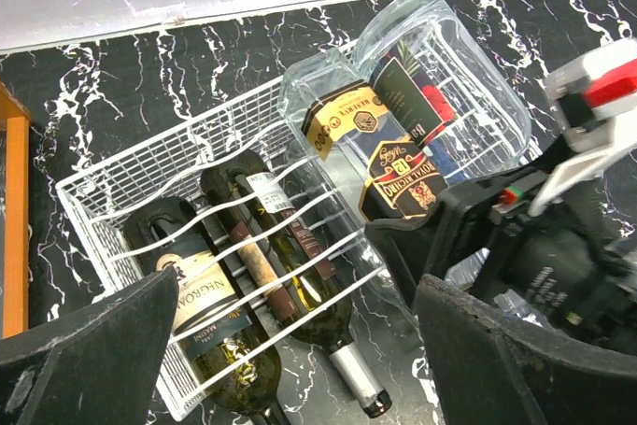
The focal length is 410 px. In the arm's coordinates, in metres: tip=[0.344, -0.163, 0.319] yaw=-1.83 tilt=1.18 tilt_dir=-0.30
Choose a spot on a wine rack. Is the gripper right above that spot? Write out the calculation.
Wine rack: pixel (154, 171)
Spot straight below the gripper: (272, 324)
Error right in the picture: about -0.143 m
Error up in the picture: about 0.179 m
Picture right, in the arm's axes = (cos(yaw), sin(yaw)) = (cos(-1.83), sin(-1.83)) = (-0.256, -0.967)
Picture up, in the arm's axes = (-sin(yaw), cos(yaw)) = (0.967, -0.256)
Move = error right * picture right + error up * picture up = -0.143 * (-0.256, -0.967) + 0.179 * (0.967, -0.256) = (0.210, 0.092) m
Goal = tip + move = (0.344, -0.163) + (0.210, 0.092) = (0.554, -0.071) m
Distance to move = sqrt(0.210^2 + 0.092^2) = 0.229 m
Lined up (within 0.02 m)? 0.229 >= 0.02, so no
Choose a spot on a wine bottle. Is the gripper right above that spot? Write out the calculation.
Wine bottle: pixel (236, 178)
Spot straight below the gripper: (272, 324)
Error right in the picture: about -0.039 m
Error up in the picture: about 0.139 m
Picture right, in the arm's axes = (cos(yaw), sin(yaw)) = (cos(-1.83), sin(-1.83)) = (-0.256, -0.967)
Picture up, in the arm's axes = (-sin(yaw), cos(yaw)) = (0.967, -0.256)
Move = error right * picture right + error up * picture up = -0.039 * (-0.256, -0.967) + 0.139 * (0.967, -0.256) = (0.144, 0.002) m
Goal = tip + move = (0.344, -0.163) + (0.144, 0.002) = (0.488, -0.161) m
Distance to move = sqrt(0.144^2 + 0.002^2) = 0.144 m
Lined up (within 0.02 m)? 0.144 >= 0.02, so no
